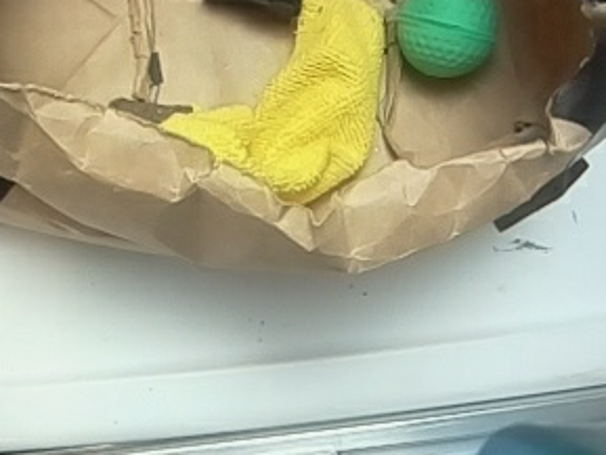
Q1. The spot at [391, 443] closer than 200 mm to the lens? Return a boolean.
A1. False

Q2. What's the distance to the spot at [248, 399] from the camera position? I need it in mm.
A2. It's roughly 283 mm from the lens.

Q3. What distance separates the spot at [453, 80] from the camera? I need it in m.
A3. It's about 0.301 m away.

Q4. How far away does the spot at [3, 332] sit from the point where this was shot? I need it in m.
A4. 0.269 m, roughly.

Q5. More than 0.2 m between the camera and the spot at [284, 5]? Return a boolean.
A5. True

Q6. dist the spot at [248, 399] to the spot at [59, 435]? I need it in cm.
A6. Estimated: 7.9 cm.

